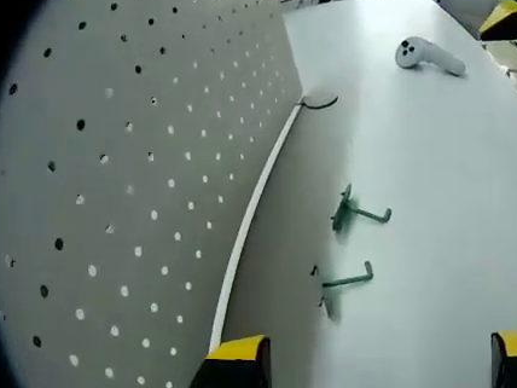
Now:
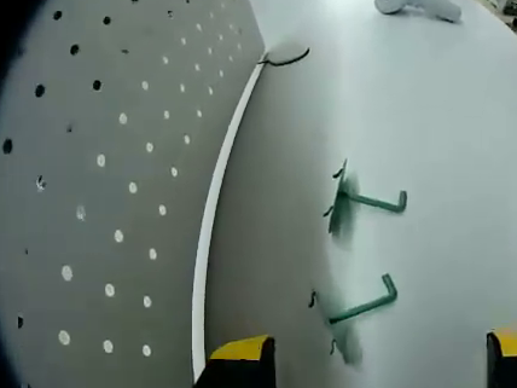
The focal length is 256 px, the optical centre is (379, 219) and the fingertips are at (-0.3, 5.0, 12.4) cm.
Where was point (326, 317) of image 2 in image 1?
[321, 282]
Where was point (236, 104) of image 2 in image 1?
[274, 141]
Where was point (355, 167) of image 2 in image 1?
[359, 190]
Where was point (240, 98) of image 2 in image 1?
[279, 135]
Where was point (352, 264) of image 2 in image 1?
[345, 253]
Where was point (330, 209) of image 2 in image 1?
[335, 214]
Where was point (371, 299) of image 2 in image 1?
[354, 275]
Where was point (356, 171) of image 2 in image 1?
[360, 193]
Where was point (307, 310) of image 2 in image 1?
[309, 277]
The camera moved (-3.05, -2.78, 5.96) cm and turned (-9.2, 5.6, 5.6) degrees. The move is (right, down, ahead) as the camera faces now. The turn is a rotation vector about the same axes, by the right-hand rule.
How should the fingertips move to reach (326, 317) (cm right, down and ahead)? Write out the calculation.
Same point in image 1: (321, 282)
Lens distortion: small
With the camera's turn undone = (321, 282) rotated by (9.2, -5.6, -5.6) degrees = (301, 247)
Disparity in y = 247 - 317 = -70 px
Pixels from centre = 247 - 219 = 28 px
Depth = (focal length · move down - pixels from centre · move ahead) / disparity = (256 · (-2.78) - 28 · 5.96) / (-70) = (-711.68 - 166.88) / (-70) = -878.56 / (-70) = 12.6 cm
Right of the camera ≈ -2.8 cm
Down from the camera ≈ 5.1 cm
From the fingertips = (right, down, depth) - fingertips = (-2.8, 5.1, 12.6) - (-0.3, 5.0, 12.4) = (-2.5, 0.1, 0.2) cm
Between the fingers? maybe
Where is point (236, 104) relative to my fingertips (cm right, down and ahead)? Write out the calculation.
Same point in image 1: (274, 141)
Lens distortion: too large to triangulate
Depth by eye ≈ 19.2 cm
Right of the camera ≈ -13.2 cm
Down from the camera ≈ -10.6 cm
From the fingertips = (right, down, depth) - fingertips = (-13.2, -10.6, 19.2) - (-0.3, 5.0, 12.4) = (-12.9, -15.6, 6.8) cm
Between the fingers? no
